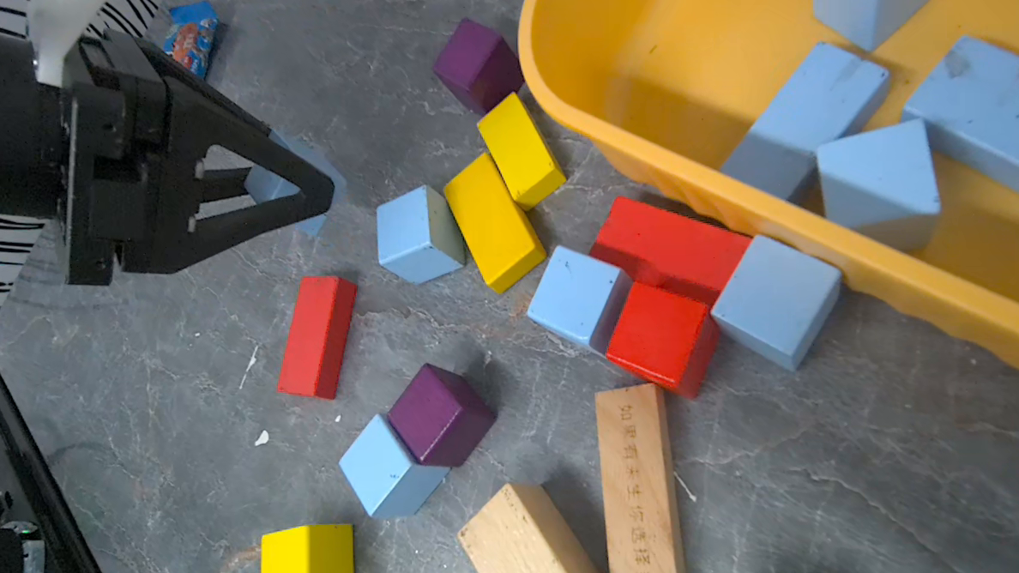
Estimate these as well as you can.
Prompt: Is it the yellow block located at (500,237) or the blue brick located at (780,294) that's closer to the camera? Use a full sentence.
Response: The nearer to the camera, of the yellow block located at (500,237) and the blue brick located at (780,294), is the blue brick.

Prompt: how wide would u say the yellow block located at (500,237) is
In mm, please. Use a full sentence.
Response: The true width of the yellow block located at (500,237) is 29 millimetres.

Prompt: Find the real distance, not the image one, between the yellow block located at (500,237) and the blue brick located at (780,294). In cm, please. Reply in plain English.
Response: Straight-line distance, the yellow block located at (500,237) to the blue brick located at (780,294): 12.6 centimetres.

